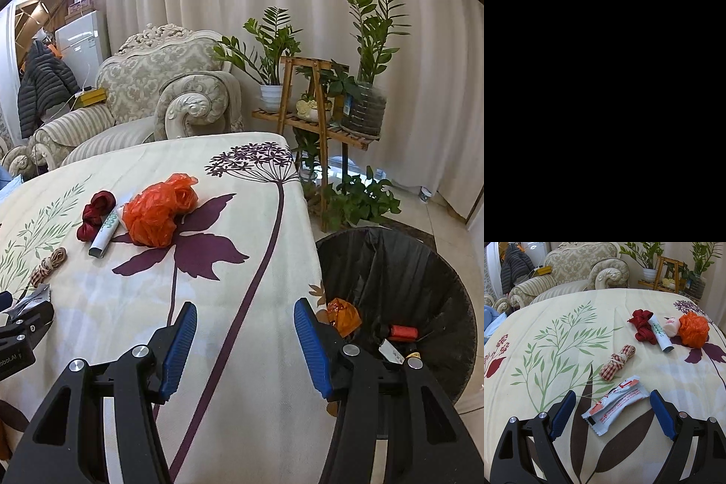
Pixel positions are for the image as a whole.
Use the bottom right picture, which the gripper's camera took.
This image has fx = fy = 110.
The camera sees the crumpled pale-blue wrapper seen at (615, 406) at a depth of 10.4 centimetres.
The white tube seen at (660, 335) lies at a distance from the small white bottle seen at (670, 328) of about 2.6 centimetres.
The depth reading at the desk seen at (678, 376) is 12.3 centimetres.
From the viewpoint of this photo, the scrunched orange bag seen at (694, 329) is 12.7 centimetres away.
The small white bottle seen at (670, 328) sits 15.5 centimetres from the camera.
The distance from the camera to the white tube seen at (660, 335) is 15.3 centimetres.
